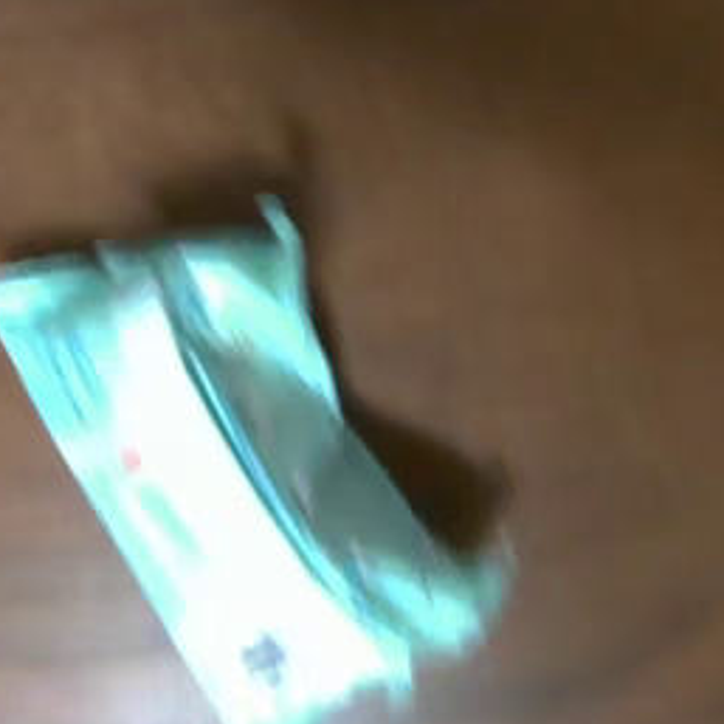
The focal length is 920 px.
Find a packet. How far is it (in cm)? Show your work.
Pixel: (305, 587)
Endpoints: (136, 244), (398, 701)
Span in pixels = √((398 − 136)² + (701 − 244)²) = 527 px
Actual span ≈ 12.8 cm
Depth = focal length × actual span ÷ span in pixels = 920 × 12.8 ÷ 527 = 22.3 cm
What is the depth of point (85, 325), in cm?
21.6
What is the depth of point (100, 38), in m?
0.220
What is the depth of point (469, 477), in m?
0.220
